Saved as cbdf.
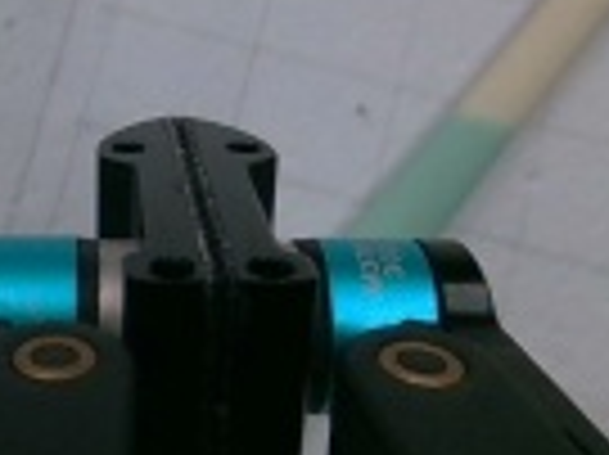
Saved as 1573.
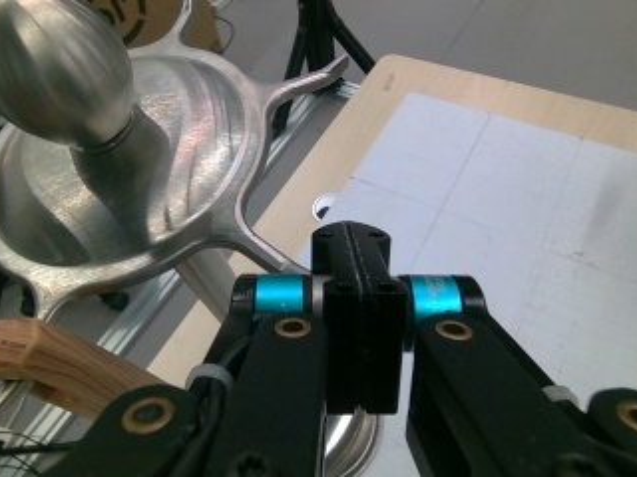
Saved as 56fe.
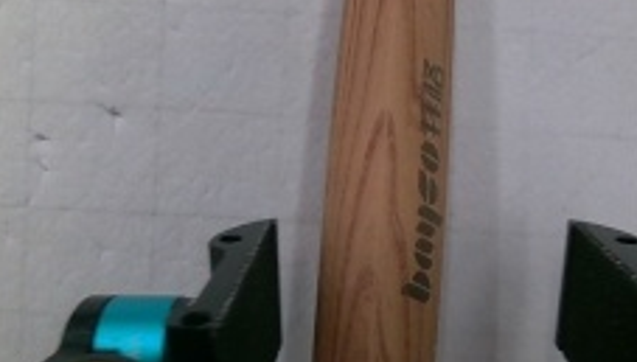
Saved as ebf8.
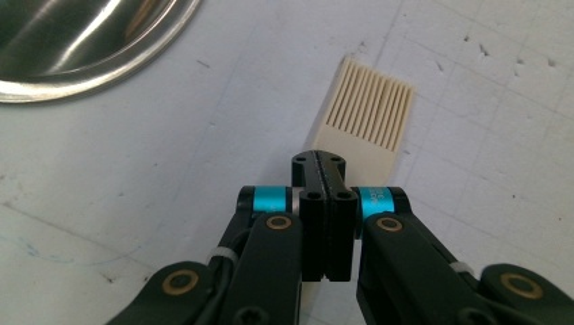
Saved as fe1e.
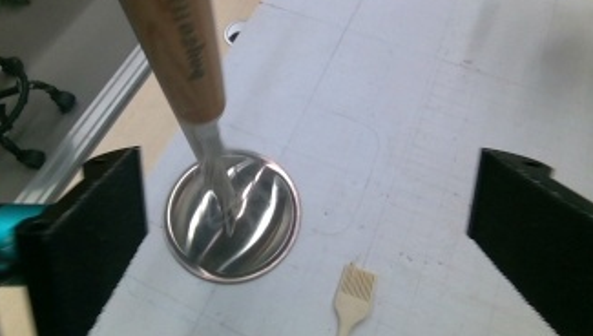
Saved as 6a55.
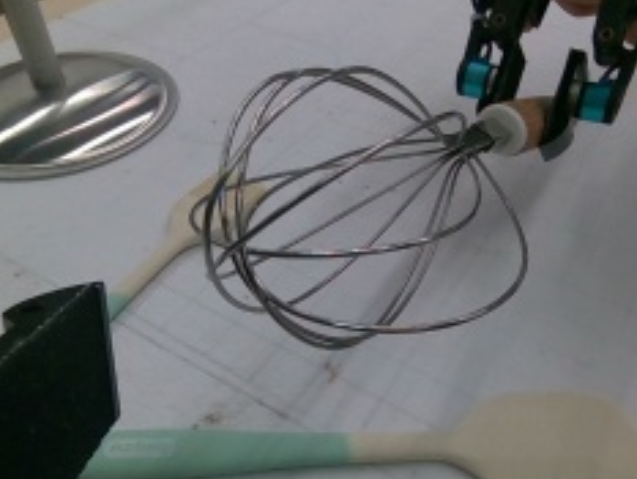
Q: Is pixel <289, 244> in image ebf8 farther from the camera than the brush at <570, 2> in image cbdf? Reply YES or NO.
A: NO.
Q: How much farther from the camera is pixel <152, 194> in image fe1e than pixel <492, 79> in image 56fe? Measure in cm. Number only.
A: 31.4
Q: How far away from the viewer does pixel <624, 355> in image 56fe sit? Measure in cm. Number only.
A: 7.4
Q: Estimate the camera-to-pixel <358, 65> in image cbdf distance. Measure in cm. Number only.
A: 16.3
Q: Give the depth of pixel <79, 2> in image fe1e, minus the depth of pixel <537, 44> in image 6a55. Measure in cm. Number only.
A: 94.8
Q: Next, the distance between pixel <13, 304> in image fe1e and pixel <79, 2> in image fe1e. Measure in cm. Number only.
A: 136.4
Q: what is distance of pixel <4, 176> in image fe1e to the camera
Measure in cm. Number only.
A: 110.4
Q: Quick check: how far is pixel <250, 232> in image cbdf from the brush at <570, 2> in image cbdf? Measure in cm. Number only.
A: 10.9
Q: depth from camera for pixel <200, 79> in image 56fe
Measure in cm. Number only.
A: 11.9
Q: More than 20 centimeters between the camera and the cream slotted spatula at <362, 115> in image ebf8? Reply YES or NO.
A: NO.
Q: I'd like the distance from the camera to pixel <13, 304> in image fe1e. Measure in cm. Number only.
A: 39.1
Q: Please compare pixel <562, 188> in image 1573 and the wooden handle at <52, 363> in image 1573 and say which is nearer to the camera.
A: wooden handle at <52, 363> in image 1573
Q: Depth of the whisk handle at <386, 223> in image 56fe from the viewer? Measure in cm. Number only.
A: 9.4
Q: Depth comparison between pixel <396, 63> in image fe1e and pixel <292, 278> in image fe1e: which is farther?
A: pixel <396, 63> in image fe1e
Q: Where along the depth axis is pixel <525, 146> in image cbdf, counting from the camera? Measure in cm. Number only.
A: 16.7
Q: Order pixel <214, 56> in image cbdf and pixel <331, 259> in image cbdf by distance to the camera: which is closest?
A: pixel <331, 259> in image cbdf
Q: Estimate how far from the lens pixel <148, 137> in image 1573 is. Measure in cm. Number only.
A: 11.3
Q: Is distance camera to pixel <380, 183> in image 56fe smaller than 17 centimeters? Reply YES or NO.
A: YES.
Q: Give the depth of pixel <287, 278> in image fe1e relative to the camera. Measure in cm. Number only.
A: 40.1
